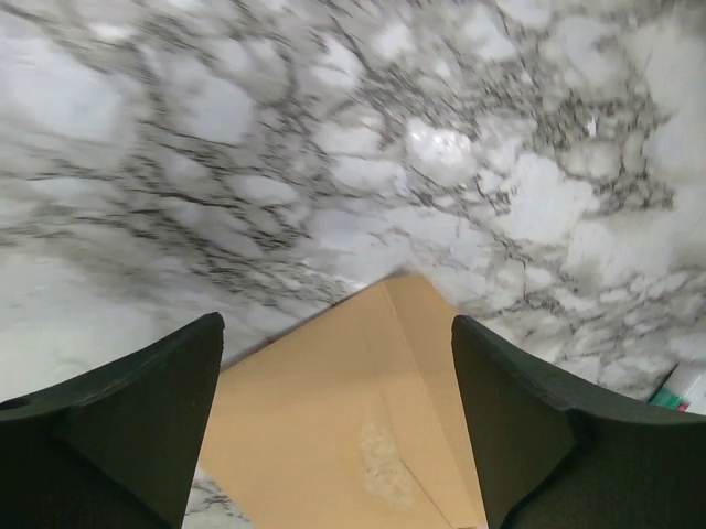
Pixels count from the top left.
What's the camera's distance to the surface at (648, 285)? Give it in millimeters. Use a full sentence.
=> The surface at (648, 285) appears at a camera distance of 272 mm.
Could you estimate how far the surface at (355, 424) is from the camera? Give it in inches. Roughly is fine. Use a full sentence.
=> The estimated depth of the surface at (355, 424) from the camera is 9 in.
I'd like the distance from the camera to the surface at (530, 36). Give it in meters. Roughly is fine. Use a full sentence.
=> In this image, the depth of the surface at (530, 36) is roughly 0.18 m.
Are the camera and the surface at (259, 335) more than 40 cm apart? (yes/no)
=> no
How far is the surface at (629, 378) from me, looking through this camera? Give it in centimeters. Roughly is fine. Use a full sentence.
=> In camera coordinates, the surface at (629, 378) has a depth of 30 cm.
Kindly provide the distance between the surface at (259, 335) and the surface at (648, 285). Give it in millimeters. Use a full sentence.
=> The direct distance between the surface at (259, 335) and the surface at (648, 285) works out to 243 mm.
